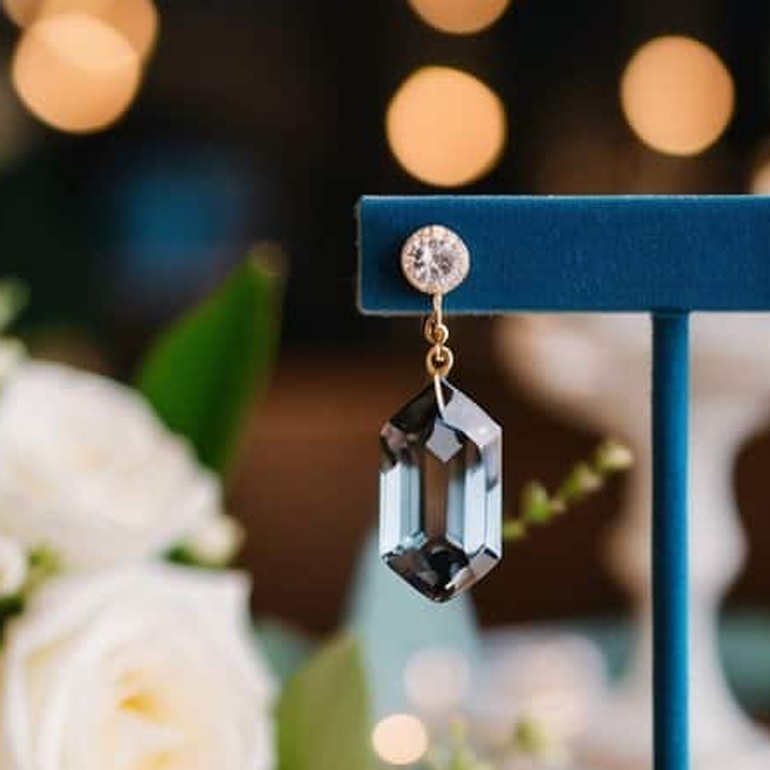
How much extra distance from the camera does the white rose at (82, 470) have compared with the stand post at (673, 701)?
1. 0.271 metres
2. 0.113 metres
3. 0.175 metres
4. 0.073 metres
2
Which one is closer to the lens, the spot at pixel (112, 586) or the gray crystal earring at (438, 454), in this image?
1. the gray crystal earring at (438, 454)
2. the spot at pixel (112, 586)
1
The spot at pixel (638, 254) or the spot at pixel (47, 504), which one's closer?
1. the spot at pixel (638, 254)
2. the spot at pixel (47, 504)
1
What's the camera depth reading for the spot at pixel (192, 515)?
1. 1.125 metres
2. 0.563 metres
2
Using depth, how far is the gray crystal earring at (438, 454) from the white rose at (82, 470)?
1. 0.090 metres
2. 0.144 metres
2
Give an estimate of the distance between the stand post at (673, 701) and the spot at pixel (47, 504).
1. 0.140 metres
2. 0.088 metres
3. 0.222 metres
1
